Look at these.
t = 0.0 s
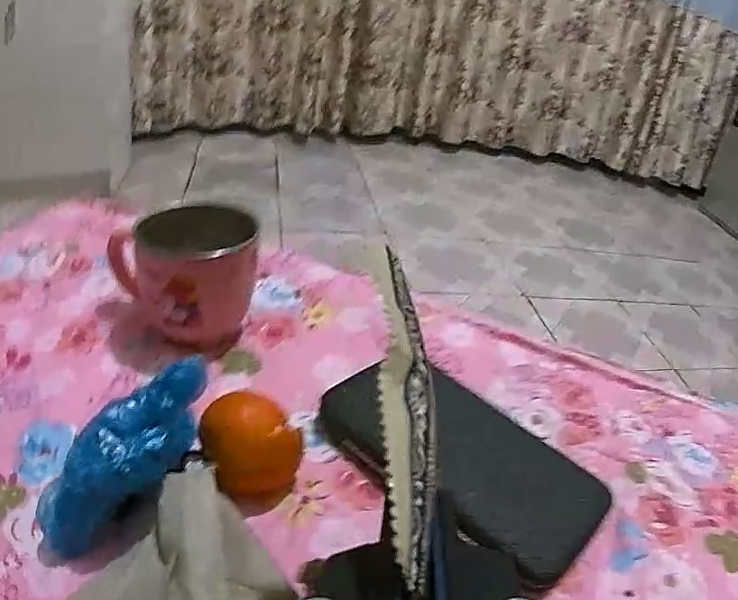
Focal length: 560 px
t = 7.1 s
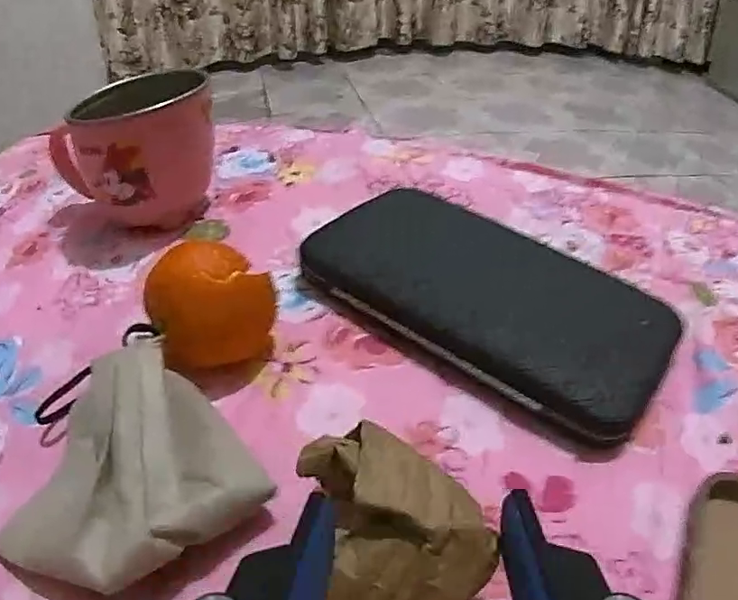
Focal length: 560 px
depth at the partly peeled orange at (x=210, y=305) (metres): 0.18
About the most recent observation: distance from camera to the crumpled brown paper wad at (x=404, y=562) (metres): 0.11
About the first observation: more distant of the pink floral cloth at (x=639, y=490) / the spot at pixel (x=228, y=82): spot at pixel (x=228, y=82)
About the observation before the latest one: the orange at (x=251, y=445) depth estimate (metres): 0.23
